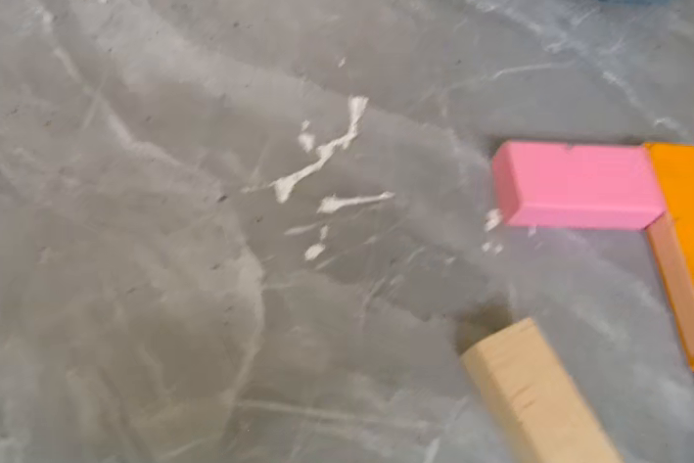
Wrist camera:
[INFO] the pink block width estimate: 3 centimeters
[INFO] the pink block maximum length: 7 centimeters
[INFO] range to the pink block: 25 centimeters
